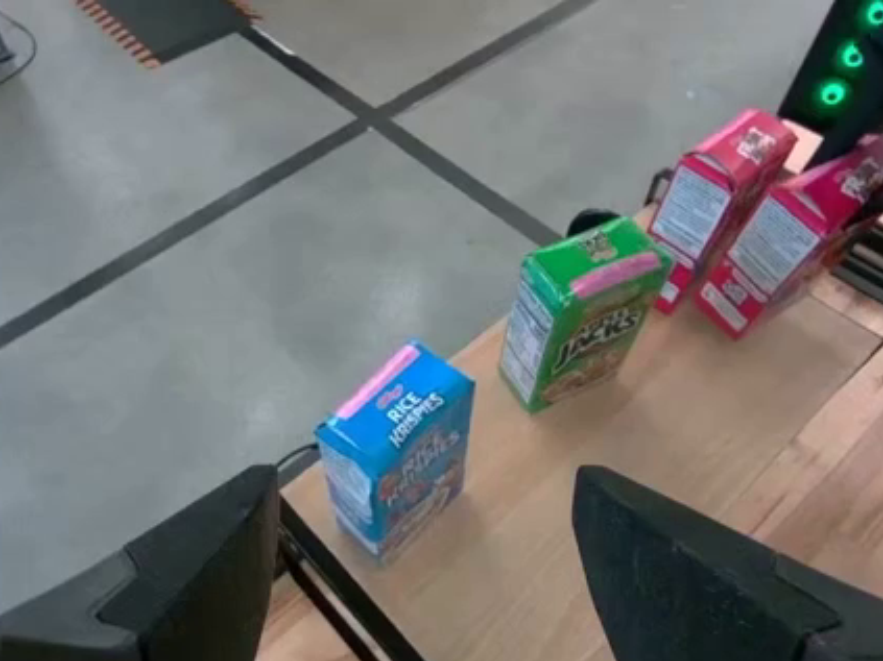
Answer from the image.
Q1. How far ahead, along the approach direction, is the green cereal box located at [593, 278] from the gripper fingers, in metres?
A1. 0.27 m

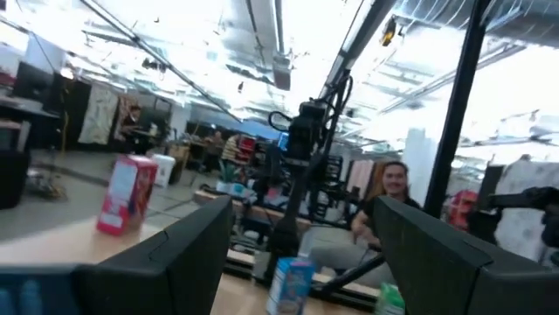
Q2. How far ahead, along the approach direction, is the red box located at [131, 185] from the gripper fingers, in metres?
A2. 0.32 m

